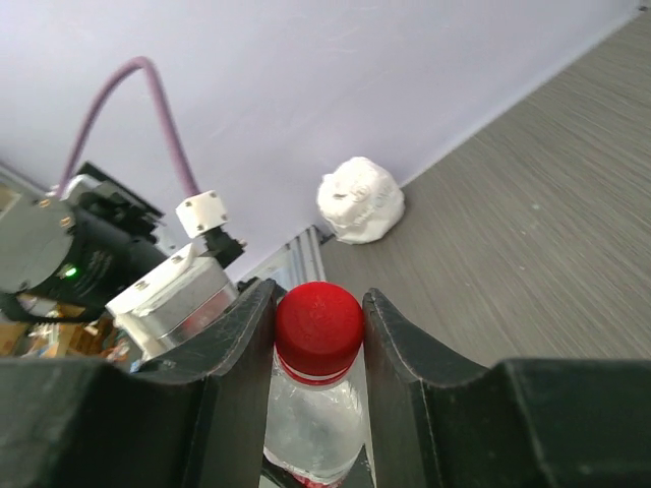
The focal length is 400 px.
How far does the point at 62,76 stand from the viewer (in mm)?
614

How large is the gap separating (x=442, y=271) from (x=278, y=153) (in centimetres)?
37.8

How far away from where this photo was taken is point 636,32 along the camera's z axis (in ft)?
1.972

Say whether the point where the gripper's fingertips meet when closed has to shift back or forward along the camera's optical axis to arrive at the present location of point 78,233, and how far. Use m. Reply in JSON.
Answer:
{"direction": "forward", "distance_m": 0.062}

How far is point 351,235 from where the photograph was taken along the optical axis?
70.7 cm

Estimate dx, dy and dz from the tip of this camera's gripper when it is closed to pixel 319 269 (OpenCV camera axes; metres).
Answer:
(-0.011, 0.033, 0.623)

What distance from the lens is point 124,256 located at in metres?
0.243

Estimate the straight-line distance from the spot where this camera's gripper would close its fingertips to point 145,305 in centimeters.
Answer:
7.9

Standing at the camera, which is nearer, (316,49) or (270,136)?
(316,49)

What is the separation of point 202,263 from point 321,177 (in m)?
0.638

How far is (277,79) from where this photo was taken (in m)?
0.667

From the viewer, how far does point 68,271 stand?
0.209 m

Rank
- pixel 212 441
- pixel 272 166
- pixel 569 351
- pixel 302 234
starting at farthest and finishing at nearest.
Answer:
pixel 302 234 > pixel 272 166 > pixel 569 351 > pixel 212 441

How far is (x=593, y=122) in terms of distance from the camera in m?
0.561

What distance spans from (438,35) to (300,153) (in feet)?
1.022

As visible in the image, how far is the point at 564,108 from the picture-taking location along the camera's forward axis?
0.608 meters

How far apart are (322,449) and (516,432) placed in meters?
0.186

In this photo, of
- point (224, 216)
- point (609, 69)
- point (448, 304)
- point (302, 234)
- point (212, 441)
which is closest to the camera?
point (212, 441)

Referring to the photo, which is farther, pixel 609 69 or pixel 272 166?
pixel 272 166

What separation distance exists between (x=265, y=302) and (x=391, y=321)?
39mm

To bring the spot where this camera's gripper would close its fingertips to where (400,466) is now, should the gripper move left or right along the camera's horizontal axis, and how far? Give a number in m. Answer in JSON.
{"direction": "right", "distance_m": 0.017}

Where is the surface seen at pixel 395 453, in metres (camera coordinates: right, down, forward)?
(0.013, 0.041, 0.077)

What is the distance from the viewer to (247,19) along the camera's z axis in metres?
0.603

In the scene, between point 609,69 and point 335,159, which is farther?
point 335,159

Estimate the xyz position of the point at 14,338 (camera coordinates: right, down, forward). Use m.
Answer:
(-2.568, 0.777, 3.239)

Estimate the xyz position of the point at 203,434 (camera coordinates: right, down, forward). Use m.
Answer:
(-0.019, 0.029, 0.060)

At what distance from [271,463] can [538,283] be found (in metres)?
0.392
